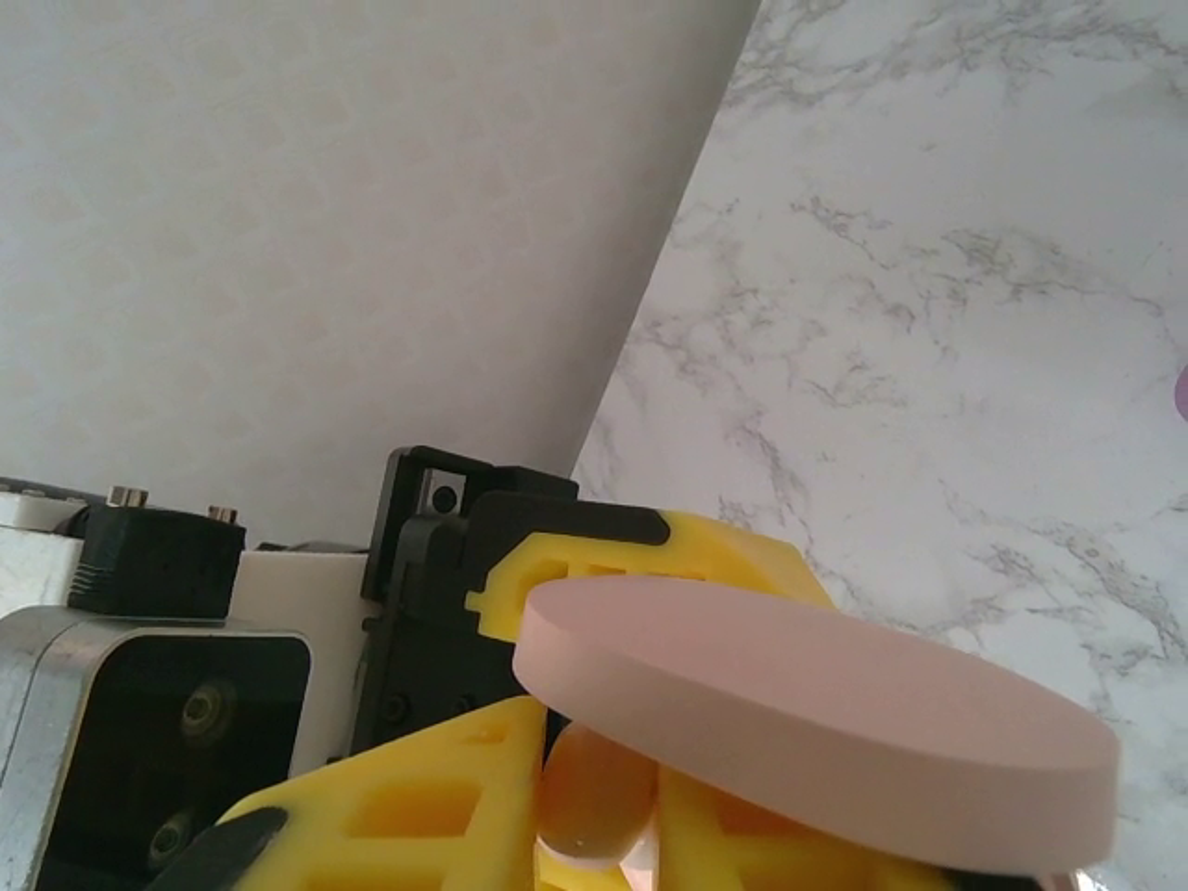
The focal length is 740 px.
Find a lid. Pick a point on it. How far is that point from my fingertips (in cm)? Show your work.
Where the fingertips would meet: pixel (597, 729), depth ≈ 9.3 cm
Lid: pixel (888, 741), depth ≈ 5.4 cm
Forward = object depth − fingertip depth = 5.4 − 9.3 = -3.9 cm
Right of the fingertips ≈ 2.1 cm
Down from the fingertips ≈ -1.4 cm
Distance = √(forward² + right² + down²) = √((-3.9)² + 2.1² + (-1.4)²) = 4.6 cm
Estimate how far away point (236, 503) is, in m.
0.638
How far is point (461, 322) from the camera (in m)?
0.679
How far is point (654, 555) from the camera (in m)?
0.117
